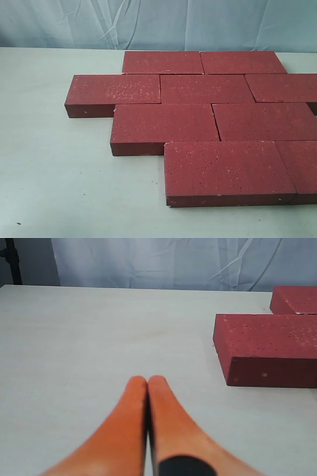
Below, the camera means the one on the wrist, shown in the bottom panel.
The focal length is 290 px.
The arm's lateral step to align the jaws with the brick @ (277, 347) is 17.7 cm right.
